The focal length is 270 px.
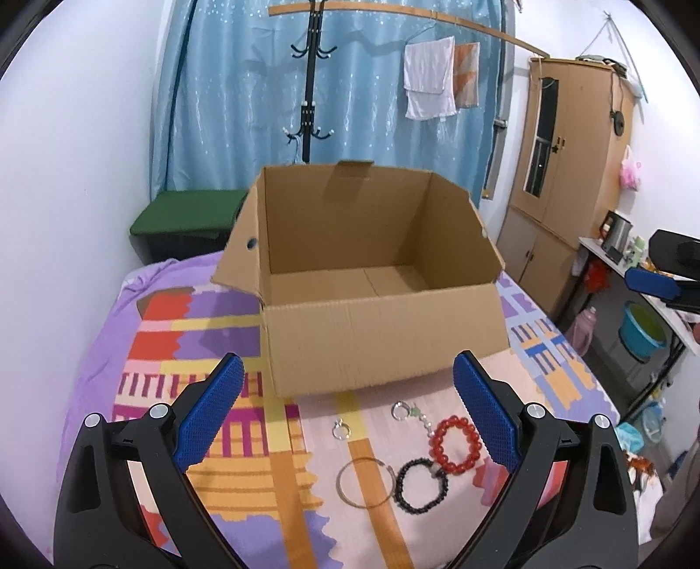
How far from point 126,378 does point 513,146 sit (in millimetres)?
2208

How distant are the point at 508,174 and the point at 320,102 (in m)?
1.38

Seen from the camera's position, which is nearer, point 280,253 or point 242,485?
point 242,485

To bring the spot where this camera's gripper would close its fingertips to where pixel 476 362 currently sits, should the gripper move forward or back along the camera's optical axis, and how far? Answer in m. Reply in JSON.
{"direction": "back", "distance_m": 0.035}

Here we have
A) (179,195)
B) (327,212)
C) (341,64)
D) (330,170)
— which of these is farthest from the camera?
(179,195)

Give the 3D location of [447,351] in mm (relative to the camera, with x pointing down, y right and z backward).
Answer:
(76, 119, -293)

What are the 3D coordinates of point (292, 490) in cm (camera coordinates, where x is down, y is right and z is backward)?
(21.3, -5.5, -21.7)

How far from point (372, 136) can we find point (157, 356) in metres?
1.32

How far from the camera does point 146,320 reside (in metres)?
0.38

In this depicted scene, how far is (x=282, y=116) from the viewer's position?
3.576ft

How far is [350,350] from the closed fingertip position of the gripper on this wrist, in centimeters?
14.5

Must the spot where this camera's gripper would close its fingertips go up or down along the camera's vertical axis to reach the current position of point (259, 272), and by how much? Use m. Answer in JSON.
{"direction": "up", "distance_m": 0.048}

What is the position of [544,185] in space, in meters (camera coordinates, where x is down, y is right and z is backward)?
(-0.662, 1.307, -1.336)

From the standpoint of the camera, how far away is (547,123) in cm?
116.9

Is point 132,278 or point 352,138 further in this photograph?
point 352,138

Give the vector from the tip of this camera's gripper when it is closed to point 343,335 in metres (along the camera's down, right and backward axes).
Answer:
(0.016, -0.002, -0.144)

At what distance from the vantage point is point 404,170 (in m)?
0.45

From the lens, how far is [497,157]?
1521mm

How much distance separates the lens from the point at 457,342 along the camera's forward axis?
11.74 inches

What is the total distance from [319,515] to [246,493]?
3.12 inches

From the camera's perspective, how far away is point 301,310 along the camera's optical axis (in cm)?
27.3

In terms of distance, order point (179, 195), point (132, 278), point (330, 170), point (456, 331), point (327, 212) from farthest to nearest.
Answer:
point (179, 195) → point (132, 278) → point (327, 212) → point (330, 170) → point (456, 331)

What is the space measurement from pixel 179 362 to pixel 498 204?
6.769 ft

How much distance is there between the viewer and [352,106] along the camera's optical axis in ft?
3.55

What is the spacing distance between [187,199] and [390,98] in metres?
1.11

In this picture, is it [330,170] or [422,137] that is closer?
[330,170]

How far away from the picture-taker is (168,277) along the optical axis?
80.6 centimetres
